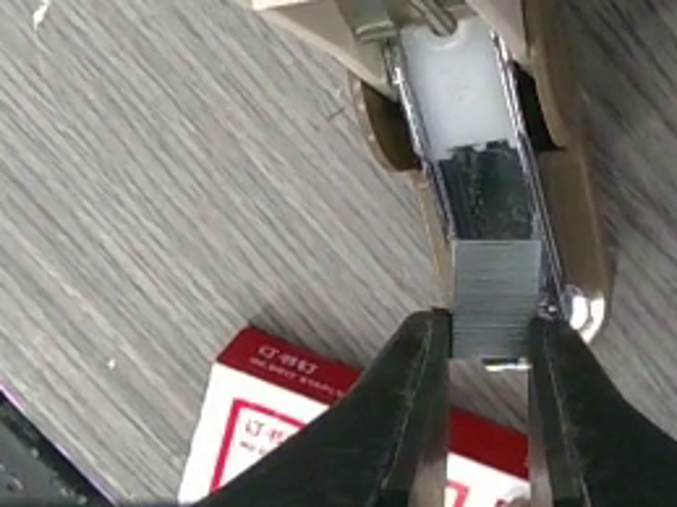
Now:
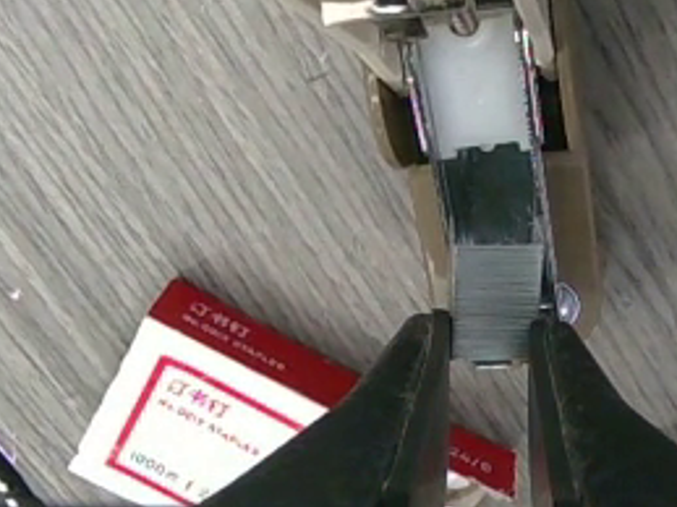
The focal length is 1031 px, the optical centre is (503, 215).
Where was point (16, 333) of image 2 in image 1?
[118, 399]
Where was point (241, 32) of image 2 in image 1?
[261, 83]
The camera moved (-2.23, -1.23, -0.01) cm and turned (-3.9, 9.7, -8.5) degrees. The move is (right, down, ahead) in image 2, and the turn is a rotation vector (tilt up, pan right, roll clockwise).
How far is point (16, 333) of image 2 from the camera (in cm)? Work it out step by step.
Same point in image 1: (118, 399)
Lens distortion: small
Corrected for the turn = (118, 399) rotated by (3.9, -9.7, 8.5) degrees = (-112, 263)
Parallax in x = -112 − 16 = -128 px
Pixels from centre = -112 − 503 = -615 px
Depth = (focal length × move right − pixels from centre × move ahead) / parallax = (1031 × (-2.23) − (-615) × (-0.01)) / (-128) = (-2299.13 − 6.15) / (-128) = -2305.28 / (-128) = 18.0 cm
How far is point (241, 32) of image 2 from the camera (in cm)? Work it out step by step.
Same point in image 1: (261, 83)
Lens distortion: small
Corrected for the turn = (261, 83) rotated by (3.9, -9.7, 8.5) degrees = (93, -49)
Parallax in x = 93 − 241 = -148 px
Pixels from centre = 93 − 503 = -410 px
Depth = (focal length × move right − pixels from centre × move ahead) / parallax = (1031 × (-2.23) − (-410) × (-0.01)) / (-148) = (-2299.13 − 4.1) / (-148) = -2303.23 / (-148) = 15.6 cm
